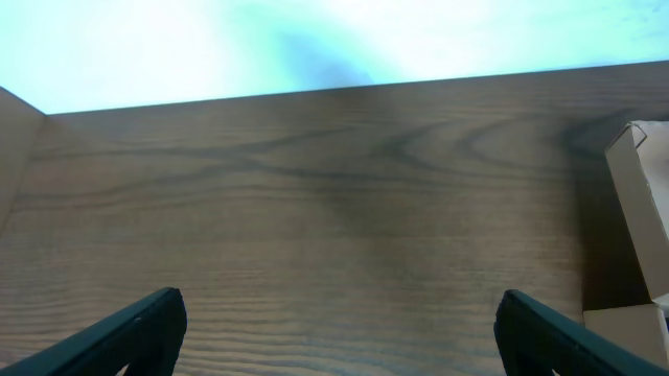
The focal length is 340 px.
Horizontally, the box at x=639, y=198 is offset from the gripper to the right.
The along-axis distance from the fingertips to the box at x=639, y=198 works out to 6 inches.
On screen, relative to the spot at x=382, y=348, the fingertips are higher.
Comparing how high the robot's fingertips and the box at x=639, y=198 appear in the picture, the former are lower.
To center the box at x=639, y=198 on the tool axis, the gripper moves 9 inches to the right and 2 inches down.
